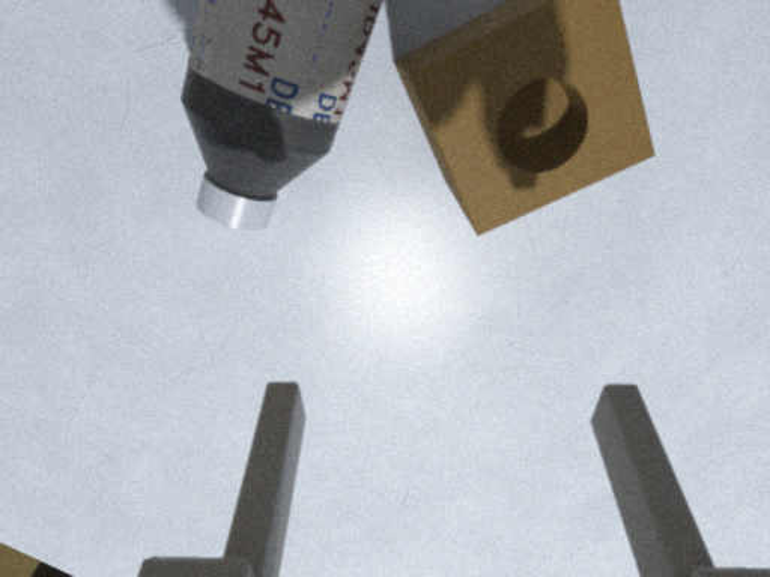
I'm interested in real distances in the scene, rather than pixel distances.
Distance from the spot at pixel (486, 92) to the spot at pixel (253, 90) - 7.5cm
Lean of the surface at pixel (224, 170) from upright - 53 deg
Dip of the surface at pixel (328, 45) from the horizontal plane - 35 deg
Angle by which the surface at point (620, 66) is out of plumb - 90 deg
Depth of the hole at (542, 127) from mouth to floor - 1.6cm
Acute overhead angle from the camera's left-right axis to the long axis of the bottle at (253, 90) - 68 deg
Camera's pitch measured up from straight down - 27 deg
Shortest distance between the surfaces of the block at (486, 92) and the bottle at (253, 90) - 1.3cm
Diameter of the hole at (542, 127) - 2.9cm
